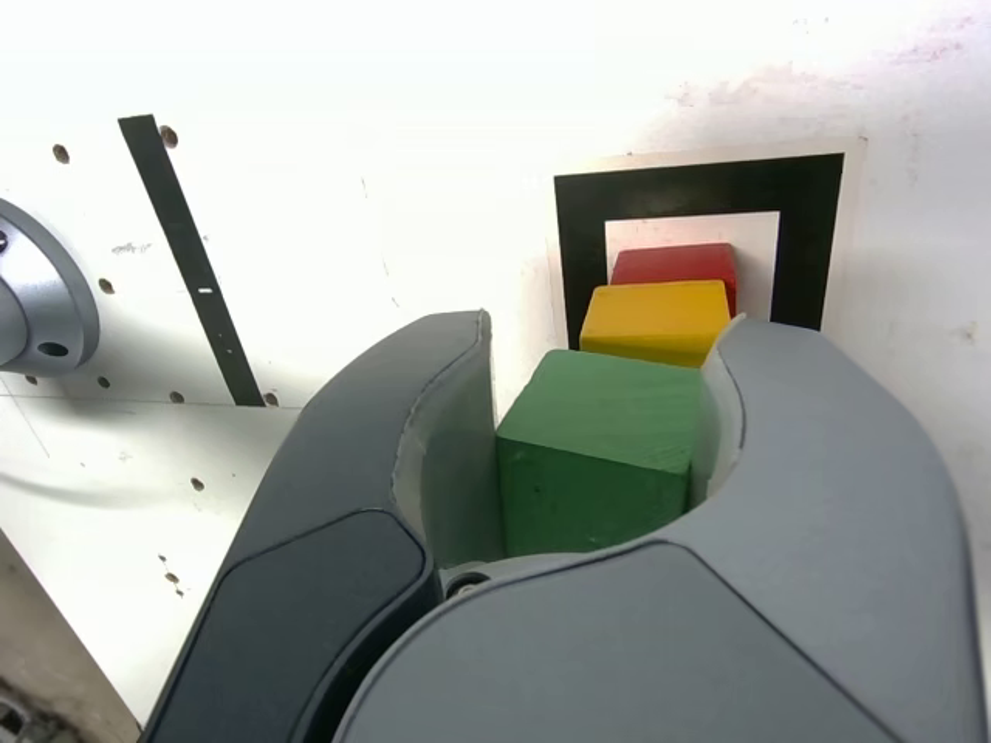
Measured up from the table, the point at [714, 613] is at 0.190 metres.
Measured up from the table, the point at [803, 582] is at 0.184 metres.
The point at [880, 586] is 0.184 metres above the table.
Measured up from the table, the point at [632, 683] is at 0.198 metres.
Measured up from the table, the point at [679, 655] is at 0.194 metres.
